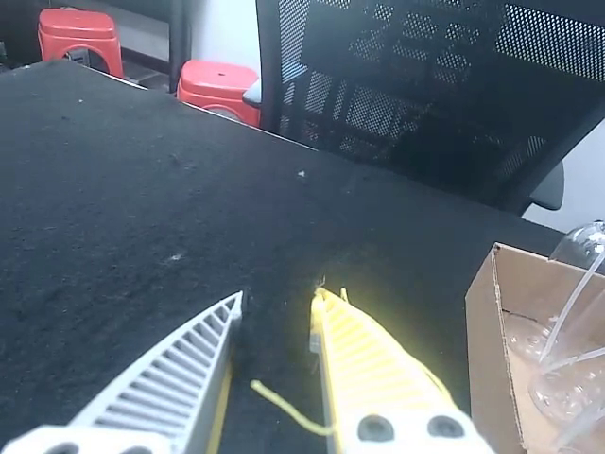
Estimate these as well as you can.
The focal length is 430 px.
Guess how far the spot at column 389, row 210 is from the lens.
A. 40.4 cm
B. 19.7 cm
A.
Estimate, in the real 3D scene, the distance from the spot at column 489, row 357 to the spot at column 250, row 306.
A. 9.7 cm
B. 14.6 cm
B.
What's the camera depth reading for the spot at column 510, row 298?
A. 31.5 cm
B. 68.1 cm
A.
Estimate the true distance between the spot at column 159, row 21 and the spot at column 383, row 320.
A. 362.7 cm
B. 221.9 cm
B.
